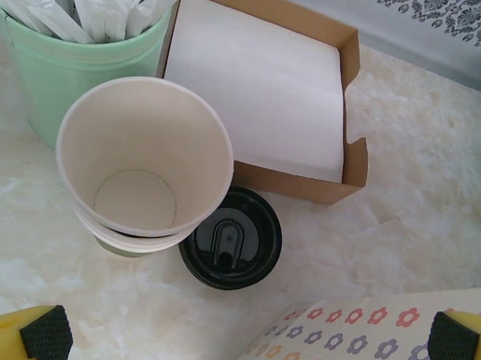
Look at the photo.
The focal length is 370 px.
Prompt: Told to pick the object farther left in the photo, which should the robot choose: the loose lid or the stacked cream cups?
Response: The stacked cream cups.

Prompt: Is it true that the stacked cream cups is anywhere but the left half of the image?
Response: No.

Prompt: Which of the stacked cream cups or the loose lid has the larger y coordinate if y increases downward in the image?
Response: The loose lid.

